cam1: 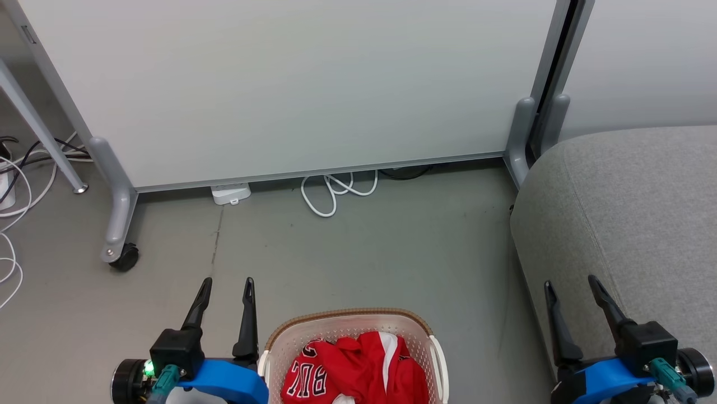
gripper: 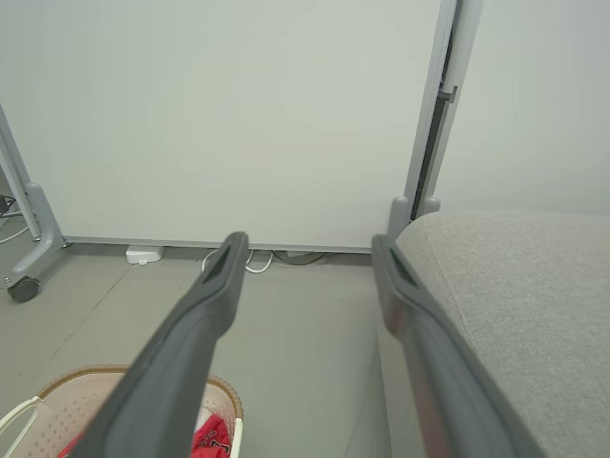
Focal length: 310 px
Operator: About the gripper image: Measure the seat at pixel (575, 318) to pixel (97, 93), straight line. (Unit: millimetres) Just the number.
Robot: 895
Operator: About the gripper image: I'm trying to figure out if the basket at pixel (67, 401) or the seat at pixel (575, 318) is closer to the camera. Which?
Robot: seat
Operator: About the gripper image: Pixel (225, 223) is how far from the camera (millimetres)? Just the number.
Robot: 836
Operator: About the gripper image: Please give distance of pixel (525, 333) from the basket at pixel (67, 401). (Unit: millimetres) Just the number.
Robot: 590
